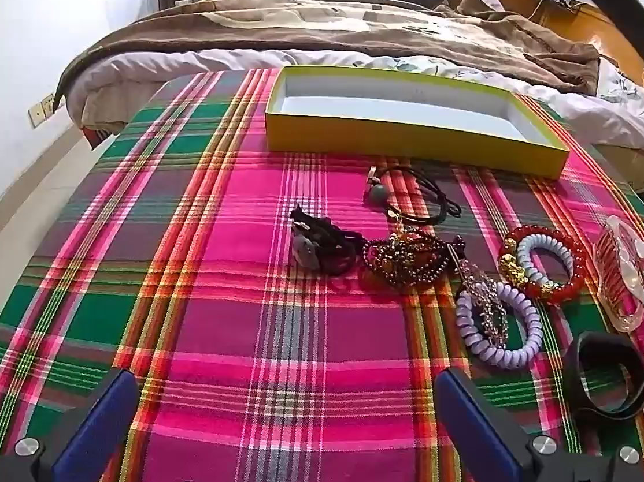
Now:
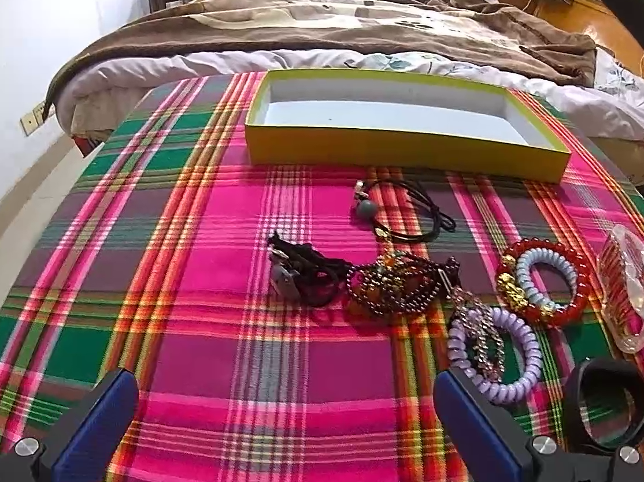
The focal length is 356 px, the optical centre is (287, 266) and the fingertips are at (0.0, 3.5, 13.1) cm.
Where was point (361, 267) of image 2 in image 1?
[375, 242]
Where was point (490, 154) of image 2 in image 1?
[493, 150]
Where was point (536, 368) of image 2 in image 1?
[537, 338]
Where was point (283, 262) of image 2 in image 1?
[304, 233]
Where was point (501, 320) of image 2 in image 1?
[504, 294]
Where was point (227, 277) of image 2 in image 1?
[248, 249]
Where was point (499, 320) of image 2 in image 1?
[502, 294]
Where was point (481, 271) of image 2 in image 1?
[485, 251]
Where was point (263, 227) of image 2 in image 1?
[282, 206]
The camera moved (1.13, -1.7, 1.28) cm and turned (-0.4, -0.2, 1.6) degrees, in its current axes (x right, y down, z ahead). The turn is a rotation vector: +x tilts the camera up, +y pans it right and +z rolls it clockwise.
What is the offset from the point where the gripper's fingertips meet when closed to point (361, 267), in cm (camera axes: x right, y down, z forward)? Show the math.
In image 1: (375, 242)
Lens distortion: small
Corrected for the turn = (375, 242) rotated by (0.4, 0.2, -1.6) degrees = (376, 237)
Shift in y = 237 - 267 = -30 px
Pixels from centre = 237 - 266 = -29 px
Depth = (focal length * move down - pixels from centre * move ahead) / shift = (356 * (-1.7) - (-29) * 1.28) / (-30) = (-605.2 - (-37.12)) / (-30) = -568.08 / (-30) = 18.9 cm
Right of the camera = (x - centre x) * depth / focal length = (361 - 287) * 18.9 / 356 = 3.9 cm
Down from the camera = (y - centre y) * depth / focal length = (267 - 266) * 18.9 / 356 = 0.1 cm
From the fingertips = (right, down, depth) - fingertips = (3.9, 0.1, 18.9) - (0.0, 3.5, 13.1) = (3.9, -3.4, 5.8) cm
Between the fingers? no
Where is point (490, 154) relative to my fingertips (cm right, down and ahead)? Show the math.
In image 1: (493, 150)
Lens distortion: too large to triangulate
Depth by eye ≈ 23.8 cm
Right of the camera ≈ 16.0 cm
Down from the camera ≈ -8.8 cm
From the fingertips = (right, down, depth) - fingertips = (16.0, -8.8, 23.8) - (0.0, 3.5, 13.1) = (16.0, -12.3, 10.7) cm
Between the fingers? no
